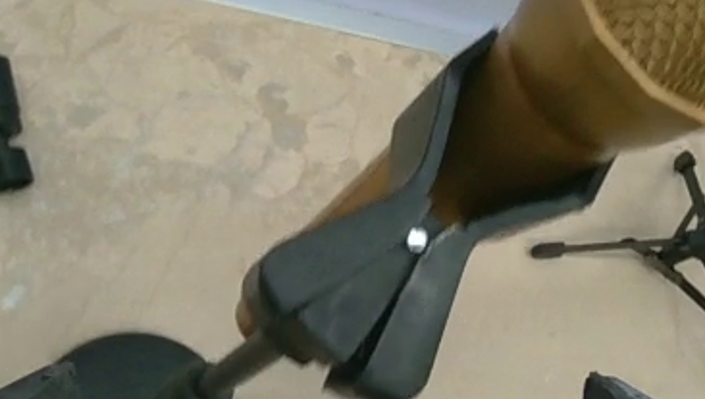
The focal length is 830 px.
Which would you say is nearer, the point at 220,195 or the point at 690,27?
the point at 690,27

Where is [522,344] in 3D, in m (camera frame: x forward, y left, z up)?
(0.552, -0.116, -0.098)

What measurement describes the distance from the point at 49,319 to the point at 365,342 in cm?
31.9

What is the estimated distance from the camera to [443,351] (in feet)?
1.723

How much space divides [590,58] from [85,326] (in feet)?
1.174

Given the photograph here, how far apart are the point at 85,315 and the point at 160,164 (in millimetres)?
101

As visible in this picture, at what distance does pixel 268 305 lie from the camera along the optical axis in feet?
0.513

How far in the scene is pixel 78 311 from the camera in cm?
43.9

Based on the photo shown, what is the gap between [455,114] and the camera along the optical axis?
17.4 cm

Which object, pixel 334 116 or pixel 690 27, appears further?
pixel 334 116

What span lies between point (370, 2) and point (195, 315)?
26.7cm

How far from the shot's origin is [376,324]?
0.159 m

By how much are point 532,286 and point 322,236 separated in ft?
1.443

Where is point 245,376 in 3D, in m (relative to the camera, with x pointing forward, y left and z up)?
(0.266, 0.034, -0.057)

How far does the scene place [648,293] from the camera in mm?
619

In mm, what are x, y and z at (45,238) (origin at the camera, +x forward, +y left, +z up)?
(447, 164, -21)

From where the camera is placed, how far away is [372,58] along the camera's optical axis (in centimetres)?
59.0

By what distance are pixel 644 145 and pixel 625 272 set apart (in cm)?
48.5

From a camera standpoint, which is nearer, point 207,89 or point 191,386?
point 191,386

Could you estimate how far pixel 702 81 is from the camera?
0.457ft

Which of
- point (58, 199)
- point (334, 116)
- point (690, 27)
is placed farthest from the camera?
point (334, 116)

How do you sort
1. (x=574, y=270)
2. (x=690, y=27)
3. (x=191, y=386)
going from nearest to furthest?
(x=690, y=27), (x=191, y=386), (x=574, y=270)

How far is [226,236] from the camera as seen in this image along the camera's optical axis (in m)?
0.491
